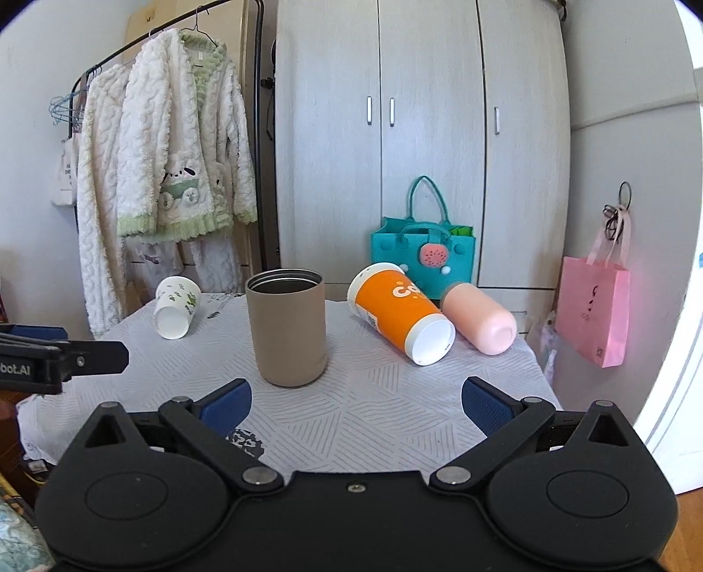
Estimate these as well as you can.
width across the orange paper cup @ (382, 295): 3 inches.
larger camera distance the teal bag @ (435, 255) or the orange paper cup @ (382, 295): The teal bag.
